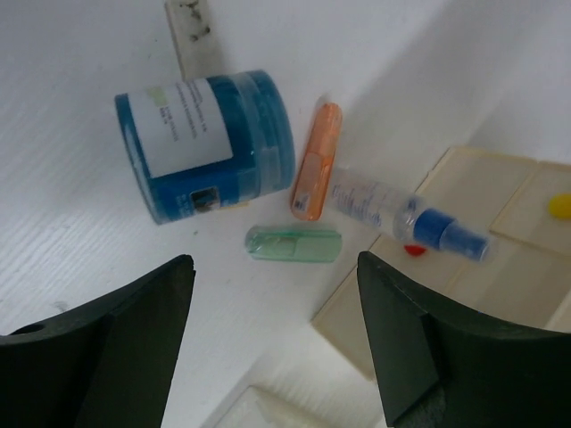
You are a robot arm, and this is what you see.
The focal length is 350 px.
Input: Is the small yellow eraser at (558, 211) on the left or right of the gripper as seen in the photo? Tell me briefly.
Output: Right!
Input: What's the distance between the gripper's fingertips and the orange marker at (310, 191)? Tell me briefly.
Output: About 11.0 centimeters.
Input: Do you know how far the fingertips are from the blue jar? Answer in a sentence.
Output: It's 5.8 centimeters.
